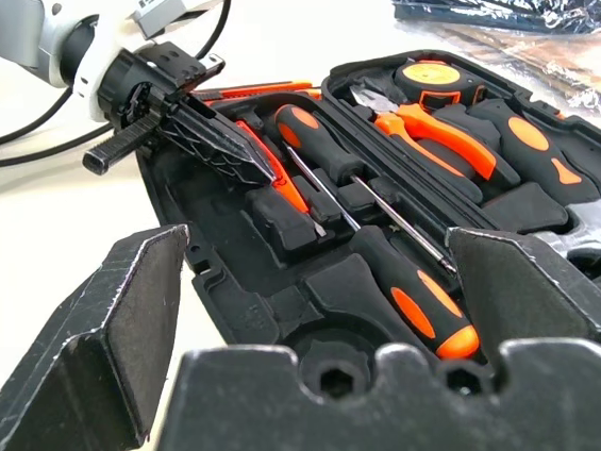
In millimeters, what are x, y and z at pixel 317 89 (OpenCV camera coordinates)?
(15, -121, 375)

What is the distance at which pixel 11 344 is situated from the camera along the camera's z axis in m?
0.209

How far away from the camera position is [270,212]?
0.247 metres

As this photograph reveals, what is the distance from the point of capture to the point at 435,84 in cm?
33.6

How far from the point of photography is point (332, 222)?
247 mm

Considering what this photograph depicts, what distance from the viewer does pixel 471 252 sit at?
92 millimetres

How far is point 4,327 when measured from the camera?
21.6 centimetres

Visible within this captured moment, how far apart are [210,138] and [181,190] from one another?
40 mm

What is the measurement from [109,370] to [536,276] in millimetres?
69

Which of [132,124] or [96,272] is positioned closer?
[96,272]

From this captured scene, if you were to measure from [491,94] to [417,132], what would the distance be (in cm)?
8.9

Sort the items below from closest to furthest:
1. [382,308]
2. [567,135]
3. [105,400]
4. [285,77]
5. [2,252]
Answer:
[105,400] → [382,308] → [2,252] → [567,135] → [285,77]

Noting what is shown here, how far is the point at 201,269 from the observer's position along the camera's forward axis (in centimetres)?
21.5

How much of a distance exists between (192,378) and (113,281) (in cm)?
2.6

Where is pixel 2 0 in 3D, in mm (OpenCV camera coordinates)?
(-170, -128, 233)

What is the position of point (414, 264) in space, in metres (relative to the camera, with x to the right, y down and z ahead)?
(0.059, 0.020, 0.220)

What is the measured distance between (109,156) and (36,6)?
0.335 feet

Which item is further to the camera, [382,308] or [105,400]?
[382,308]

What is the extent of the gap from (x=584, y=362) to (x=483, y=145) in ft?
0.855

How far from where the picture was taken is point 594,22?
15.92 inches

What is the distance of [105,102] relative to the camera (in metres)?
0.261

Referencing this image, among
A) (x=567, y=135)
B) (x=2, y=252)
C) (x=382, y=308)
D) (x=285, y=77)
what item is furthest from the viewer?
(x=285, y=77)

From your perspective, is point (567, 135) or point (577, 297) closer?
point (577, 297)
